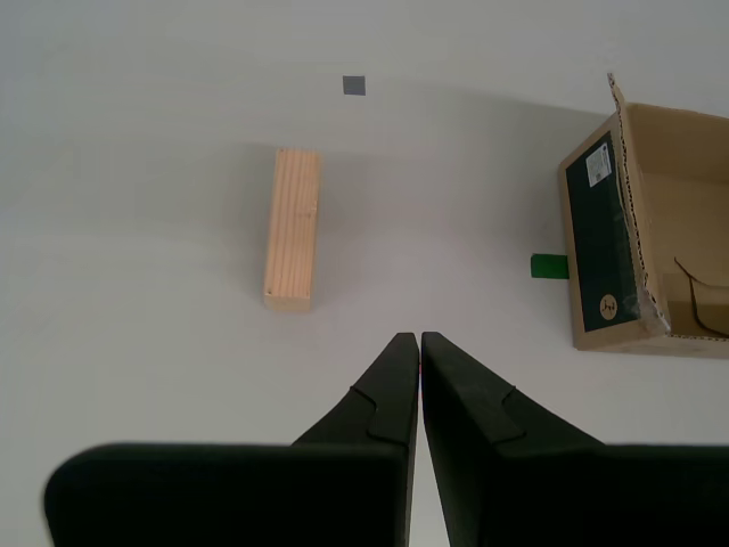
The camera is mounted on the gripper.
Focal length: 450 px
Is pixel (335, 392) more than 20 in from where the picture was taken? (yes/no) No.
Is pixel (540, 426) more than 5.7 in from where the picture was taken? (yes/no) No.
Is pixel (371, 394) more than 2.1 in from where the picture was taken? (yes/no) Yes.
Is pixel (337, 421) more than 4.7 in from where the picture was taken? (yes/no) No.
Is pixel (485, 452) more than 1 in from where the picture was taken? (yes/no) Yes.
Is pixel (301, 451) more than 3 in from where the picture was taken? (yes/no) No.
